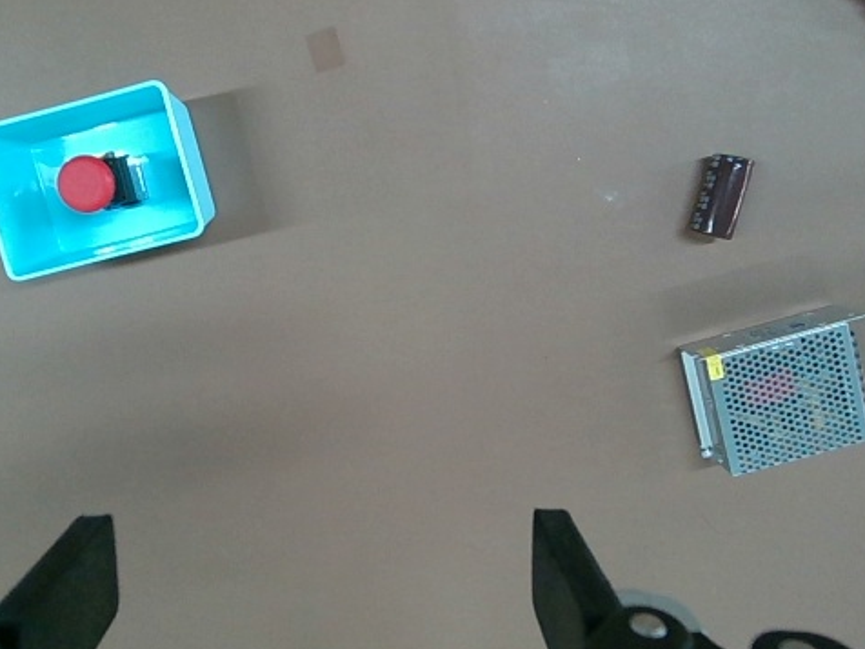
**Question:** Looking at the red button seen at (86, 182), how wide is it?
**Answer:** About 1.5 in, judging by the image.

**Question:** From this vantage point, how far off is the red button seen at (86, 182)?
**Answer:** Close to 18.5 in.

